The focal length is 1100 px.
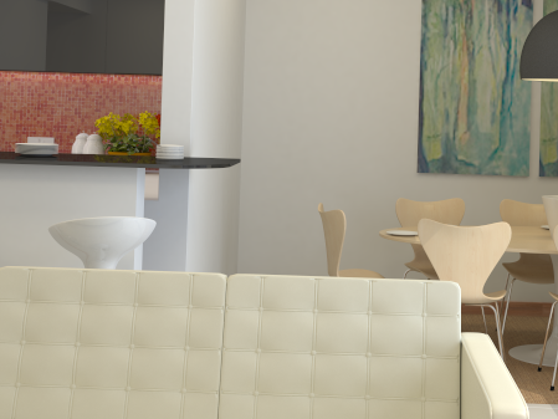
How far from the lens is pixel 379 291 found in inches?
146

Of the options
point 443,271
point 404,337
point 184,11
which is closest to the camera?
point 404,337

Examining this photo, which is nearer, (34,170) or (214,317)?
(214,317)

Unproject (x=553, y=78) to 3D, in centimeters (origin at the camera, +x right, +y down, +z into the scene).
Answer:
(165, -78, 648)

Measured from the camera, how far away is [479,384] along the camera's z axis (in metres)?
3.15

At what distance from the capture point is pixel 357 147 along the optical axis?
26.9 feet

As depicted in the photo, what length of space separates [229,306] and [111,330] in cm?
40

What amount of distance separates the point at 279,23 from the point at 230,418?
493cm

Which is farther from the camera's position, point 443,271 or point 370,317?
point 443,271

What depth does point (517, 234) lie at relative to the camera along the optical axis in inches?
275

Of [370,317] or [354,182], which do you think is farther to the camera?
[354,182]

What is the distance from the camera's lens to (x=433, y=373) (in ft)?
12.0

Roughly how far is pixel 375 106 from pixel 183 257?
2804 millimetres

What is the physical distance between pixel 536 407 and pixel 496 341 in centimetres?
160

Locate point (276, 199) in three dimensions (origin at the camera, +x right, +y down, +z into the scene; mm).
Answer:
(-16, -78, 8273)

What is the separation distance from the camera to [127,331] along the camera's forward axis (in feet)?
12.3

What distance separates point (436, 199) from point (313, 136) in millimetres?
1030

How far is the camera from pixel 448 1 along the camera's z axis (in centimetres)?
802

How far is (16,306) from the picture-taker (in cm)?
379

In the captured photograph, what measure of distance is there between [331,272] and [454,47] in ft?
7.52

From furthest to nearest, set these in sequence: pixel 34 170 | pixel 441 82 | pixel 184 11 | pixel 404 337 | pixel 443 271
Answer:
pixel 441 82
pixel 443 271
pixel 184 11
pixel 34 170
pixel 404 337

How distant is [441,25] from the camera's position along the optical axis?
8046 mm

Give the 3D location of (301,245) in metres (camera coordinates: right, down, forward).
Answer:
(0.17, 0.26, 8.29)
